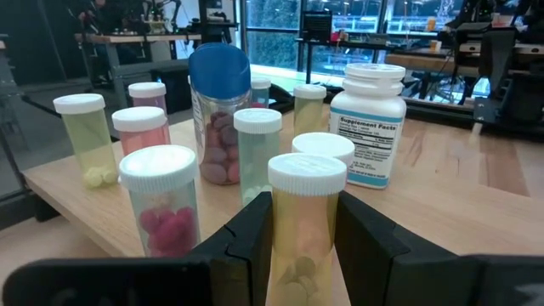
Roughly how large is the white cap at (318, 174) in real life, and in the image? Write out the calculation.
Physical size ≈ 2.5 cm
Opposite edges: (269, 174), (346, 174)
Apparent size = 346 − 269 = 77 px
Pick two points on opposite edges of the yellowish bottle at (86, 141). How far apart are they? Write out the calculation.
Physical size ≈ 6.4 cm
Opposite edges: (77, 94), (96, 187)
Apparent size = √((96 − 77)² + (187 − 94)²) = 95 px
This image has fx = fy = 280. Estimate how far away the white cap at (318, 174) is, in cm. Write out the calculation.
Distance = focal length × physical size ÷ apparent size = 280 × 2.5 ÷ 77 = 9.1 cm
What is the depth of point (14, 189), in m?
0.228
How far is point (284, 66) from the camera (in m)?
4.379
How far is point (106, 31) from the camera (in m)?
2.719
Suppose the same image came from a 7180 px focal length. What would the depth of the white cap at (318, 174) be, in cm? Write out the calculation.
Distance = focal length × physical size ÷ apparent size = 7180 × 2.5 ÷ 77 = 233.1 cm
